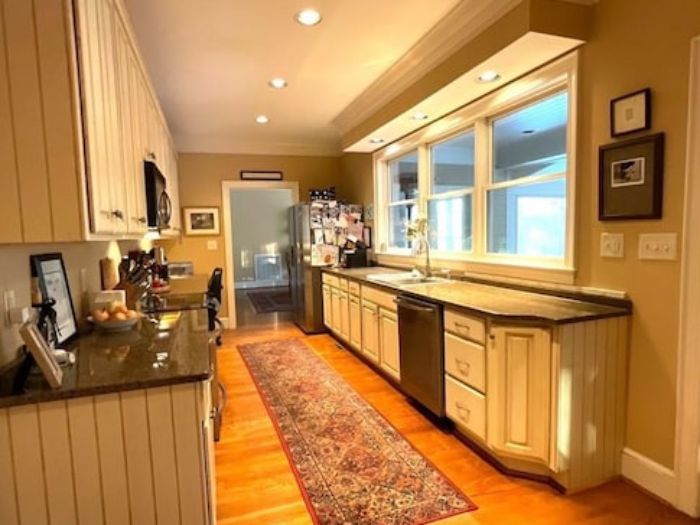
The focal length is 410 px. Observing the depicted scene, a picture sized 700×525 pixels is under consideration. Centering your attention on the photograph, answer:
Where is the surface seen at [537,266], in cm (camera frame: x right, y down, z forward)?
(121, 2, 266)

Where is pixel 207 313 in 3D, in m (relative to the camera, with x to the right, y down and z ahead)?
(-0.90, 0.32, 2.57)

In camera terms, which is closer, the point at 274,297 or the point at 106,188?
the point at 106,188

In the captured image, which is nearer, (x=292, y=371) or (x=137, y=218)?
(x=137, y=218)

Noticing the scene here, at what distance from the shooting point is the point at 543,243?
2.78m

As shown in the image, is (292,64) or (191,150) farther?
(191,150)

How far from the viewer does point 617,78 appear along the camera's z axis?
6.93ft

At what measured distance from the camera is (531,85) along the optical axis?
8.69 feet

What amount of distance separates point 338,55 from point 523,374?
2548 millimetres

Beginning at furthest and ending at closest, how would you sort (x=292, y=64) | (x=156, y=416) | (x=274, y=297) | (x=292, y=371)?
(x=274, y=297), (x=292, y=371), (x=292, y=64), (x=156, y=416)

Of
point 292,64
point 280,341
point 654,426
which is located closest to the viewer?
point 654,426

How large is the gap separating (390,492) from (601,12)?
272cm

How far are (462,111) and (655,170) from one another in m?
1.68

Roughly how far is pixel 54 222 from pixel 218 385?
6.72 ft

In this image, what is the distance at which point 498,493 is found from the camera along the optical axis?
2.07m

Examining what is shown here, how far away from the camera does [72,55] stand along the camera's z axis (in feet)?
4.08

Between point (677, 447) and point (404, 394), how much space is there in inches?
70.6

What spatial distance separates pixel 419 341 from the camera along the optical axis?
2.88 metres

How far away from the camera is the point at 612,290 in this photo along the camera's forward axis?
7.16 ft

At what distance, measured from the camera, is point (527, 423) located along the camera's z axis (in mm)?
2104

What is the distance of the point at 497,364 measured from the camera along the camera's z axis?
2.18 meters

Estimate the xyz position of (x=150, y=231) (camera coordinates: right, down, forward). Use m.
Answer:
(-1.37, -0.21, 2.81)

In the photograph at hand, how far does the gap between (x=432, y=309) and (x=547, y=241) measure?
0.90 metres
